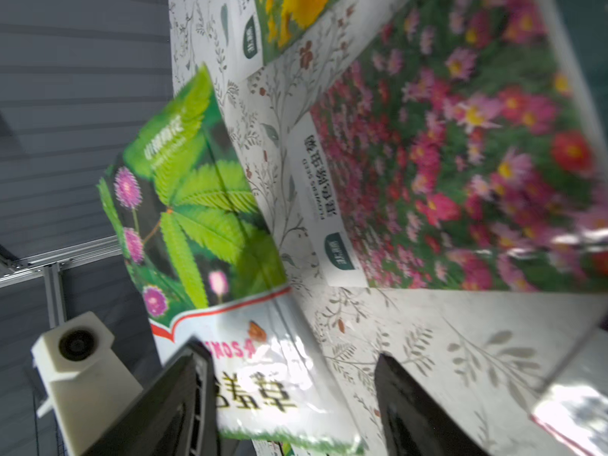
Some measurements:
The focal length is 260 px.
The nearer to the camera, of the surface at (299,222) and the surface at (203,225), is the surface at (203,225).
A string stretched from the surface at (68,238) to the surface at (160,406) would measure 87.9 cm.
The surface at (430,163) has a depth from the camera of 11.5 cm.
The actual distance between the surface at (203,225) and the surface at (299,222) is close to 11.8 cm.
